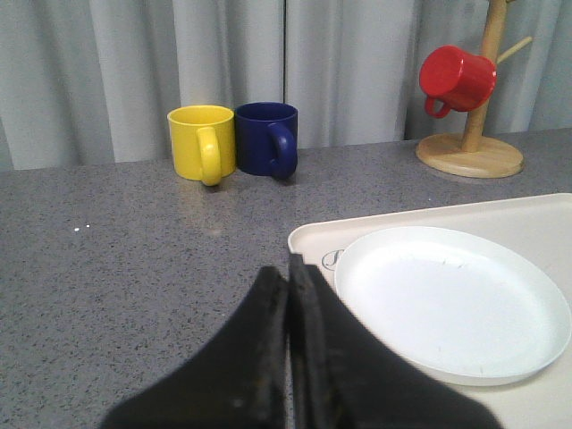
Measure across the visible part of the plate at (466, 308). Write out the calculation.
True span ~ 18.2 cm
Opposite edges: (360, 239), (548, 364)
Apparent span = sqrt((548 - 360)**2 + (364 - 239)**2) = 226 px
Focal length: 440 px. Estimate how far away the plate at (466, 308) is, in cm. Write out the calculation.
Depth = focal length * true span / apparent span = 440 * 18.2 / 226 = 35.4 cm
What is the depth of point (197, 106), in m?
0.631
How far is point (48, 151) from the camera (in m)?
0.628
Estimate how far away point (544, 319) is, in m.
0.353
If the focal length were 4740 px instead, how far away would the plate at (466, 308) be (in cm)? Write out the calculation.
Depth = focal length * true span / apparent span = 4740 * 18.2 / 226 = 381.7 cm
